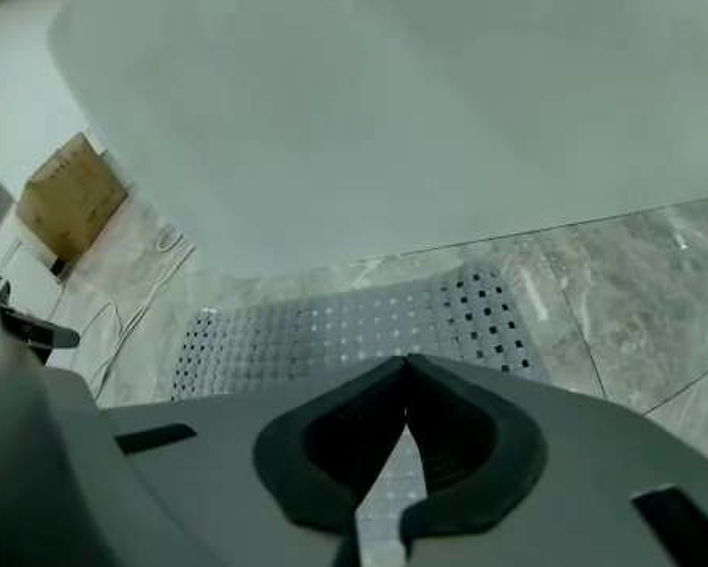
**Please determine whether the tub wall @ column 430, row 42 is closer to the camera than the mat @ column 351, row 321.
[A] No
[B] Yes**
B

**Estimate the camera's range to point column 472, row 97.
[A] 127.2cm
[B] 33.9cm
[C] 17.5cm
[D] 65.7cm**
C

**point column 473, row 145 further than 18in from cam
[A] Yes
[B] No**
B

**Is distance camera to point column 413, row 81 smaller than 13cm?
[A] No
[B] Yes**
A

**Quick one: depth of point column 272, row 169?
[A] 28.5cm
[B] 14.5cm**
A

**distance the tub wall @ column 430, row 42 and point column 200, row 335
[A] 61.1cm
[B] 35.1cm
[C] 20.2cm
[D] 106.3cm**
A

